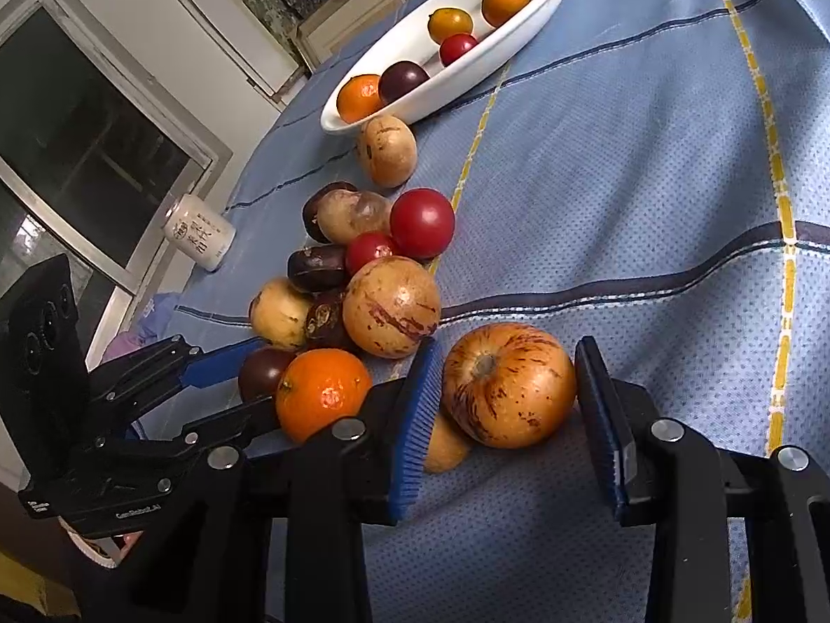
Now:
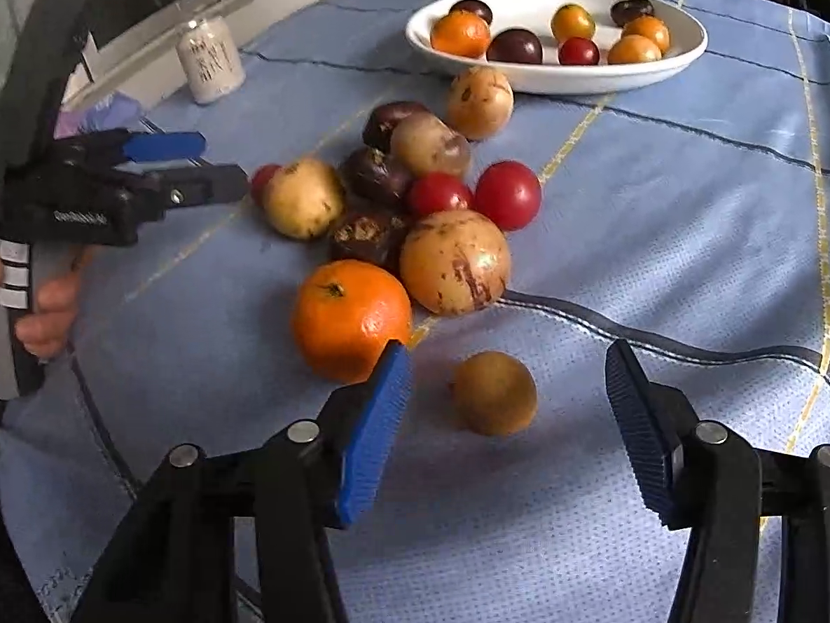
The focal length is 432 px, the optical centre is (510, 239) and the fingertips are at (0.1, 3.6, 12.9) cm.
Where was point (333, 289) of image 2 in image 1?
[283, 387]
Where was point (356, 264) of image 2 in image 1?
[300, 356]
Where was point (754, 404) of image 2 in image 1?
[730, 321]
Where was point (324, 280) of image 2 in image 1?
[280, 382]
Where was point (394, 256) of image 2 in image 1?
[343, 327]
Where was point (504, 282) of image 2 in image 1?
[432, 305]
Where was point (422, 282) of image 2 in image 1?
[362, 339]
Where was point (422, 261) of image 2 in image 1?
[351, 323]
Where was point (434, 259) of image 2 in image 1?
[357, 316]
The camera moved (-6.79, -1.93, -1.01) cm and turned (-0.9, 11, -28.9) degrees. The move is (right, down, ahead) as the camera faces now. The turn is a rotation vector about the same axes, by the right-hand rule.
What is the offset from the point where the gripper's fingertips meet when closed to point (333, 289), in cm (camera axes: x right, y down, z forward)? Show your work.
Same point in image 1: (283, 387)
Lens distortion: too large to triangulate
Depth by eye ≈ 13.6 cm
Right of the camera ≈ -5.9 cm
Down from the camera ≈ 1.7 cm
From the fingertips = (right, down, depth) - fingertips = (-5.9, 1.7, 13.6) - (0.1, 3.6, 12.9) = (-6.0, -1.9, 0.7) cm
If I closed now, would that point be between the fingertips? no
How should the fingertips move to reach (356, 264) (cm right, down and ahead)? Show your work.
Same point in image 1: (300, 356)
Lens distortion: too large to triangulate
Depth by eye ≈ 14.9 cm
Right of the camera ≈ -5.6 cm
Down from the camera ≈ 0.9 cm
From the fingertips = (right, down, depth) - fingertips = (-5.6, 0.9, 14.9) - (0.1, 3.6, 12.9) = (-5.7, -2.7, 2.0) cm
If I closed now, would that point be between the fingertips? no
